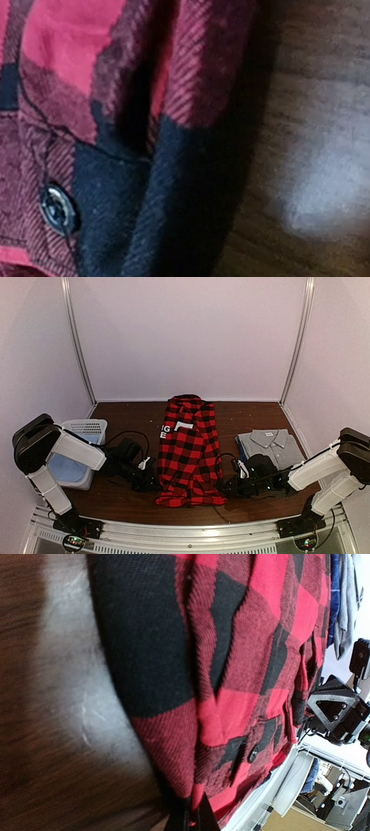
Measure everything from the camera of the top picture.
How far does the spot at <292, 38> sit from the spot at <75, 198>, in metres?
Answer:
0.050 metres
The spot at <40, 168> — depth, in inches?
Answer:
3.8 inches
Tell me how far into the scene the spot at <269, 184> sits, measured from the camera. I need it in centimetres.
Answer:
8.9 centimetres
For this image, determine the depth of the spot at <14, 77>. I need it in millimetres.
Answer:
112 millimetres
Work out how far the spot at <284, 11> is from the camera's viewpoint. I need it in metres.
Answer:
0.081 metres
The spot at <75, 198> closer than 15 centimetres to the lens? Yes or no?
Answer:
yes
